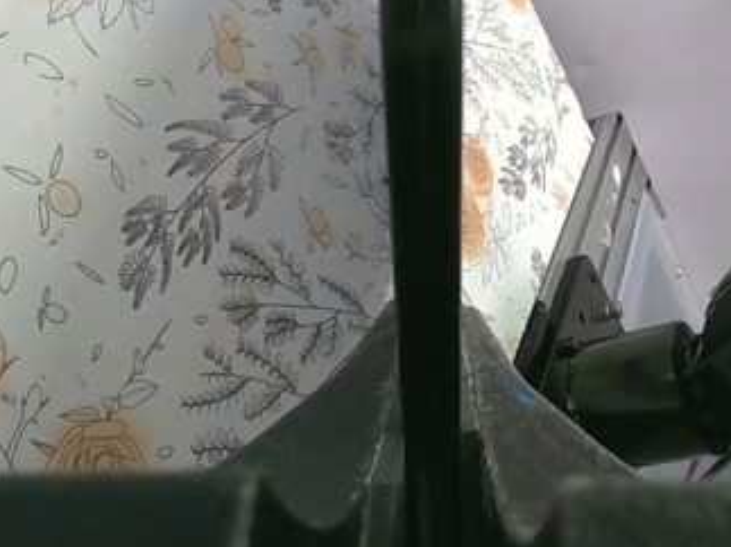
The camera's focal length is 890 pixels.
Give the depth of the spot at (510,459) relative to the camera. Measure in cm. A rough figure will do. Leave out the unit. 8
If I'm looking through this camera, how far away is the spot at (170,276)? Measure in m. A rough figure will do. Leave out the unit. 0.24
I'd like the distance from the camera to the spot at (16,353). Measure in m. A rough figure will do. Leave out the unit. 0.19
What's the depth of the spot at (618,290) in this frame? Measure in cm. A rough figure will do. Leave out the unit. 54
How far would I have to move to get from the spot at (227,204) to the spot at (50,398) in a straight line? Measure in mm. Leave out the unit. 84
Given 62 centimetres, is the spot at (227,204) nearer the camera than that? Yes.
